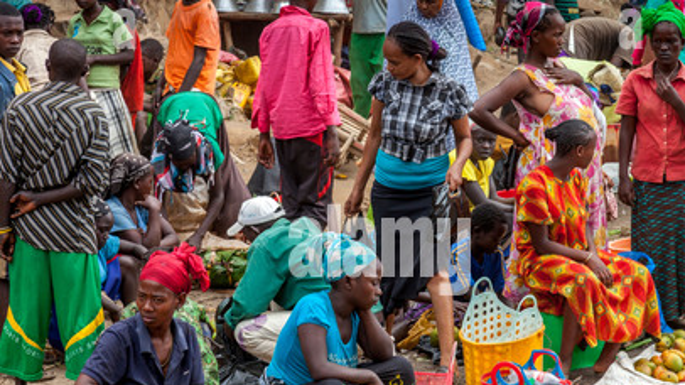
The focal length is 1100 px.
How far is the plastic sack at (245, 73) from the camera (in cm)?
1130.5
